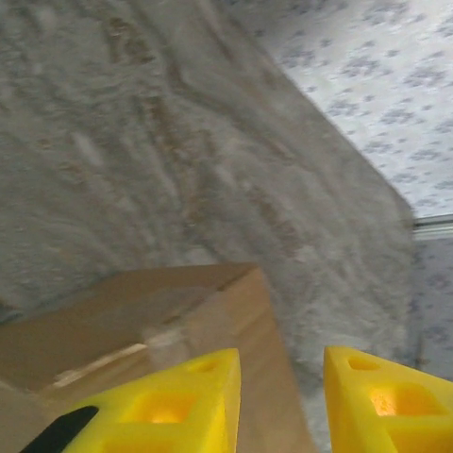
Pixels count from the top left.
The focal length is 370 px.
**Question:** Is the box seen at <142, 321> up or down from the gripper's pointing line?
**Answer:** Down

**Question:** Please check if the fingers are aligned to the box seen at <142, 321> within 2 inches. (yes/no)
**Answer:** No

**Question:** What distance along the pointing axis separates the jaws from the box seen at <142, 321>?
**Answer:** 73 millimetres

